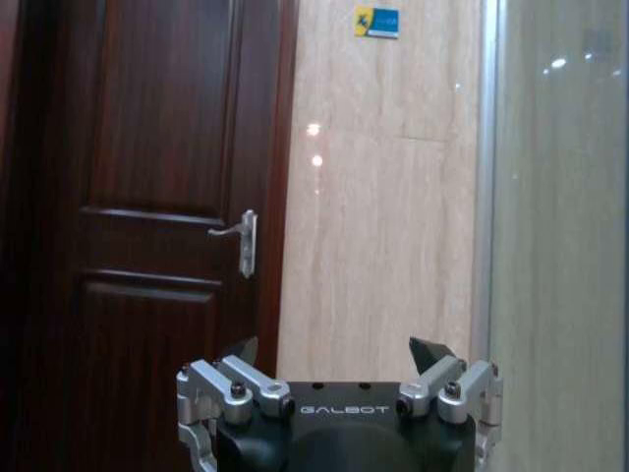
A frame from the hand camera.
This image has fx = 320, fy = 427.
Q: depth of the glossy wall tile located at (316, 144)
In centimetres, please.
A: Approximately 88.4 centimetres
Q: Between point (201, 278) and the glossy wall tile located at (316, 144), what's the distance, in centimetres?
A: Approximately 45.9 centimetres
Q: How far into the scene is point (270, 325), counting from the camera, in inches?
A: Approximately 32.8 inches
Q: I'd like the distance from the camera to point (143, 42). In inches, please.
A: Approximately 39.6 inches
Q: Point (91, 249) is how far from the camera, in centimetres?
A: Approximately 96.8 centimetres
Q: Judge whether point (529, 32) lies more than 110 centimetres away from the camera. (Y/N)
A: N
